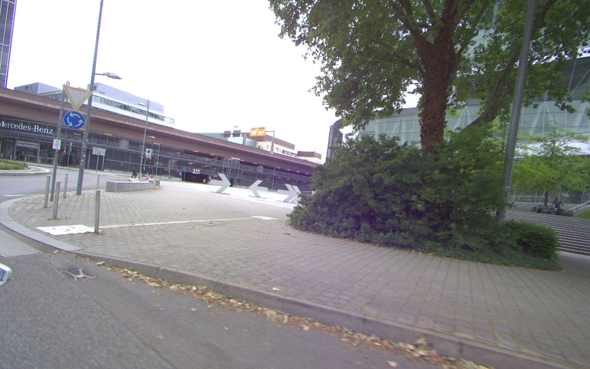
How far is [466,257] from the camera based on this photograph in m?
8.33

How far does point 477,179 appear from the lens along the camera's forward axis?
9.58 meters

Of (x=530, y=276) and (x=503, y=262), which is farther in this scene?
(x=503, y=262)

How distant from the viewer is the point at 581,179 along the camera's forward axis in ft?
99.2

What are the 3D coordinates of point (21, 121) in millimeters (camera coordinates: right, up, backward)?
(-52880, 13246, -58450)

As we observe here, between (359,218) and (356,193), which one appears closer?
(356,193)

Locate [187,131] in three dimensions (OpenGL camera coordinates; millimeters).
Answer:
(-26845, 14454, -74866)

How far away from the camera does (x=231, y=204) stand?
17.5m

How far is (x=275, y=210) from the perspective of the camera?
55.0 feet

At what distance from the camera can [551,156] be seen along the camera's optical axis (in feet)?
108

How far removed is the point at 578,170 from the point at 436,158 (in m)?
24.5

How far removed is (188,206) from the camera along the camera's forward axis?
13.7 meters

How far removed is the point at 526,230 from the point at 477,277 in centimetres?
660

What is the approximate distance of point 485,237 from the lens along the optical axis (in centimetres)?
955

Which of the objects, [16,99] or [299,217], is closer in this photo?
[299,217]

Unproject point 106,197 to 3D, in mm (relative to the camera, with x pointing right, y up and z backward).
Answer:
(-8199, -206, -13080)

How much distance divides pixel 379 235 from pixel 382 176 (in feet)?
5.94

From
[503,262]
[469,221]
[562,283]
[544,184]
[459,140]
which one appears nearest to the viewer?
[562,283]

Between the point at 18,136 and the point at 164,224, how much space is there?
219ft

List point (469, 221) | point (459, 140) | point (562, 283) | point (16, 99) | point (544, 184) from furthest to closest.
point (16, 99) > point (544, 184) > point (459, 140) > point (469, 221) > point (562, 283)

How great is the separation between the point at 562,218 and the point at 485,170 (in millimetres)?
19429

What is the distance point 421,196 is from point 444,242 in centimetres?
180

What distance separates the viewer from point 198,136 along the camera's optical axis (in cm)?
7672
